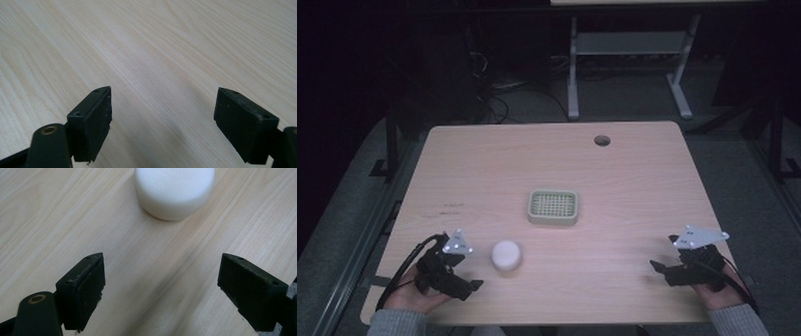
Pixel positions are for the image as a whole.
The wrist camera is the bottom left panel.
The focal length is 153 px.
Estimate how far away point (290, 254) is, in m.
0.134
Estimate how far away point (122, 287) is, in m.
0.136
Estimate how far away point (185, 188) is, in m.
0.111
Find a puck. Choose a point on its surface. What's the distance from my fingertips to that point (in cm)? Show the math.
Where the fingertips would meet: at (161, 262), depth ≈ 11.4 cm
Puck: at (174, 191), depth ≈ 11.1 cm
Forward = object depth − fingertip depth = 11.1 − 11.4 = -0.3 cm
Right of the fingertips ≈ 0.9 cm
Down from the fingertips ≈ -5.2 cm
Total distance = √(forward² + right² + down²) = √((-0.3)² + 0.9² + (-5.2)²) = 5.3 cm
